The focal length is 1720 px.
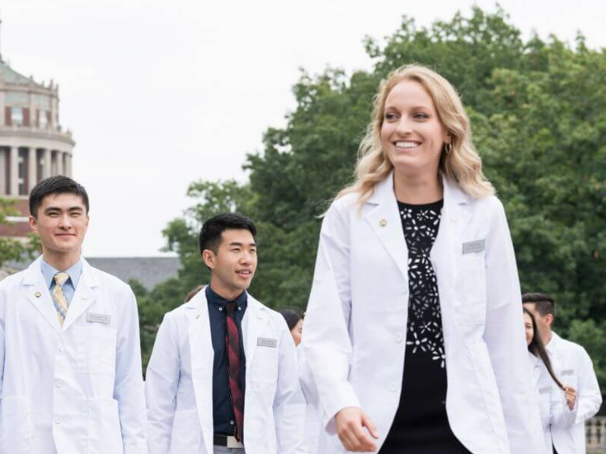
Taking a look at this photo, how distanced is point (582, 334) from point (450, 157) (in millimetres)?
34689

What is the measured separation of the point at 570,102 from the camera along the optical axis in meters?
43.8

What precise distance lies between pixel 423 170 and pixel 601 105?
3827 centimetres

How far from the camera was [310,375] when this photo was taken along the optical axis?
5221mm

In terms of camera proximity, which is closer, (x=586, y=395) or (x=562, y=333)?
(x=586, y=395)

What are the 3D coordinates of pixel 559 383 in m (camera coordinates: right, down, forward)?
(1.85, 1.13, 12.39)

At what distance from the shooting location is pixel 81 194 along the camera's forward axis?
788 centimetres

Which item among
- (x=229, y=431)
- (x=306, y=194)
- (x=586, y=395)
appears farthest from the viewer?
(x=306, y=194)

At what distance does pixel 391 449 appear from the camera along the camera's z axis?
503 centimetres

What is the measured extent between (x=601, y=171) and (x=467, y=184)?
38.1m

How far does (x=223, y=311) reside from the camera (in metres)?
9.00

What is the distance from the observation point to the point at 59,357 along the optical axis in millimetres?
7511

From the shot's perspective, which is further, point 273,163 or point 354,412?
point 273,163

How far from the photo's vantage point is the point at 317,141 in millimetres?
50173

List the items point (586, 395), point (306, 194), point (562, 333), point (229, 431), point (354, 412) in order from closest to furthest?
point (354, 412) < point (229, 431) < point (586, 395) < point (562, 333) < point (306, 194)

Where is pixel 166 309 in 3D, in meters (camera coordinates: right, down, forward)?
(-5.44, 3.29, 68.22)

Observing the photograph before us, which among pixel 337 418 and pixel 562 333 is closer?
pixel 337 418

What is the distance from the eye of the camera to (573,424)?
1270 centimetres

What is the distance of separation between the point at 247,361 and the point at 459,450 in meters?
3.84

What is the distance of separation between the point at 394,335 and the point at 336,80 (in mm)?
51012

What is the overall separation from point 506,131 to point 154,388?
36159mm

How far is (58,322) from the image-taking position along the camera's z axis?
7.61m

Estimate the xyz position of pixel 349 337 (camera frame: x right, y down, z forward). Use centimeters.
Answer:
(14, 34, 525)
